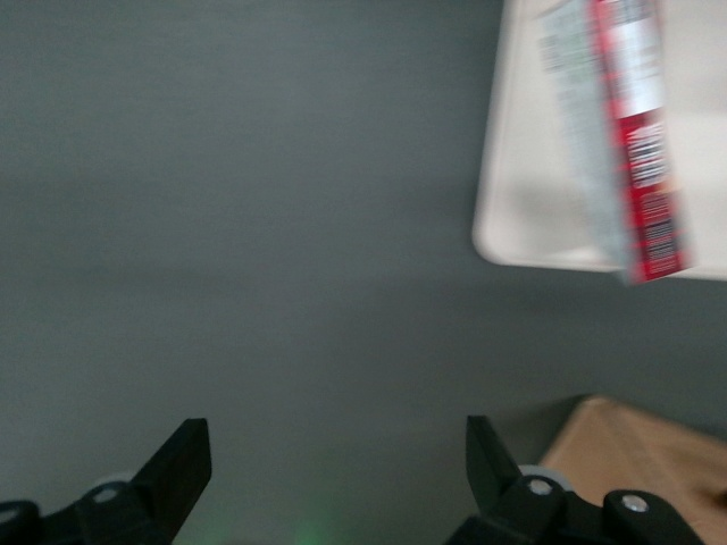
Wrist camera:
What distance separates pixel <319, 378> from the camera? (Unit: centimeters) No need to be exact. 51 centimeters
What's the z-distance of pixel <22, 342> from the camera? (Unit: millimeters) 526 millimeters
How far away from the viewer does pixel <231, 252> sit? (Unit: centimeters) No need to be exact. 46 centimeters
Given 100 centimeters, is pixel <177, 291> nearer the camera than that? yes
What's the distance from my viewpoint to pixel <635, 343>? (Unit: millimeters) 459 millimeters
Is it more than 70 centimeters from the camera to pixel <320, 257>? no
